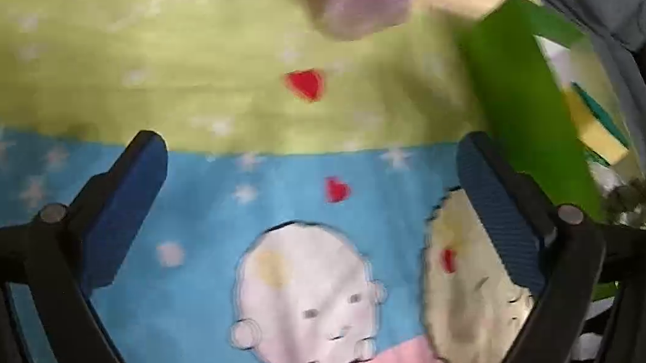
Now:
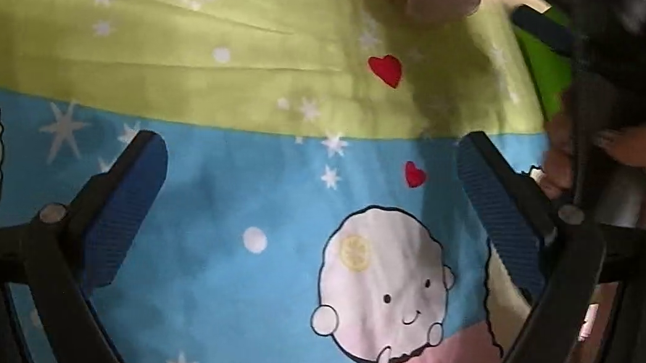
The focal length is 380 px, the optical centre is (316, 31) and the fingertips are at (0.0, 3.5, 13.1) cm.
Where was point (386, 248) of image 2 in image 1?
[306, 263]
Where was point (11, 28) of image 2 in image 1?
out of view
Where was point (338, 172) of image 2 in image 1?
[254, 188]
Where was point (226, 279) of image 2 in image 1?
[143, 292]
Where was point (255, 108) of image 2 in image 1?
[169, 127]
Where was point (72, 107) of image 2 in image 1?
[2, 129]
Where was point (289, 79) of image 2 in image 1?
[205, 97]
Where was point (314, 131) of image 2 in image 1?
[230, 148]
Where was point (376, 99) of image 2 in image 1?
[295, 114]
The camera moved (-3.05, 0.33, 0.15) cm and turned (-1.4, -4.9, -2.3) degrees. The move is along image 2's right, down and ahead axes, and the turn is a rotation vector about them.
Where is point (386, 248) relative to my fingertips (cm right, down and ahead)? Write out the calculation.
In image 1: (306, 263)
Lens distortion: too large to triangulate
Estimated depth ≈ 16.8 cm
Right of the camera ≈ 3.5 cm
Down from the camera ≈ 11.0 cm
From the fingertips = (right, down, depth) - fingertips = (3.5, 11.0, 16.8) - (0.0, 3.5, 13.1) = (3.5, 7.5, 3.7) cm
Would closing now pinch that exact spot? no
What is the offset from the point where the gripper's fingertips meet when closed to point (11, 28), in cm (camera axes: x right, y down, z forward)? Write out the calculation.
In image 1: out of view, so can't triangulate
Estimated depth ≈ 14.3 cm
Right of the camera ≈ -15.1 cm
Down from the camera ≈ -0.2 cm
From the fingertips = (right, down, depth) - fingertips = (-15.1, -0.2, 14.3) - (0.0, 3.5, 13.1) = (-15.1, -3.7, 1.2) cm
Would closing now pinch that exact spot? no
